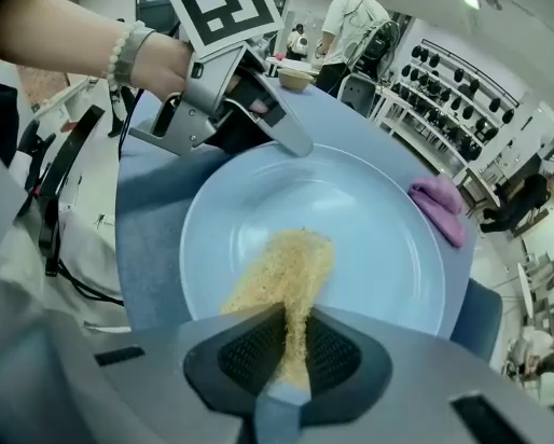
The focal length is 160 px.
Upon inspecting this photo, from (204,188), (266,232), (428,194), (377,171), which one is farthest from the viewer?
(428,194)

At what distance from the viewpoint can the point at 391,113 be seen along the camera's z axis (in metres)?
2.157

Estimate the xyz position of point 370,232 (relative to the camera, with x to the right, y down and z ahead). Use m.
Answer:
(0.108, 0.012, 0.171)

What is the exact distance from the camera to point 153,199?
156mm

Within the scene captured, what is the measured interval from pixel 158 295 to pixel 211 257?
57 mm

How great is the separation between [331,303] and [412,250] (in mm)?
121

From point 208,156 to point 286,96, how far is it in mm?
331

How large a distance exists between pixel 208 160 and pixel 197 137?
0.068 meters

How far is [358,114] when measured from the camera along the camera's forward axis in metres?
0.406

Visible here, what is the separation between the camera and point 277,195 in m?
0.176

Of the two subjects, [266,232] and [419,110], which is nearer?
[266,232]

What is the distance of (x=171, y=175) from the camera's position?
177 millimetres

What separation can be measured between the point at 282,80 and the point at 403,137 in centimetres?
308.6

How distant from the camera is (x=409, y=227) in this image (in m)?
0.165

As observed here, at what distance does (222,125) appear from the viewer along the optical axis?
0.158 meters

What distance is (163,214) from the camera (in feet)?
0.489

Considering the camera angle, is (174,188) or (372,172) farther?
(372,172)

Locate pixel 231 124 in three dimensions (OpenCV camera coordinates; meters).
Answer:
(-0.051, -0.105, 0.159)

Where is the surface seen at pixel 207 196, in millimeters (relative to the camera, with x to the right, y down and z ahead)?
(-57, -21, 127)

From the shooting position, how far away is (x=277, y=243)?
13.1 centimetres

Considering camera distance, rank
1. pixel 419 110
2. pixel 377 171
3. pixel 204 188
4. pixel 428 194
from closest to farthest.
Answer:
pixel 204 188 < pixel 377 171 < pixel 428 194 < pixel 419 110

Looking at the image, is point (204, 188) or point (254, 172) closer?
point (204, 188)

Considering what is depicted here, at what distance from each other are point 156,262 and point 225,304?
0.071 meters
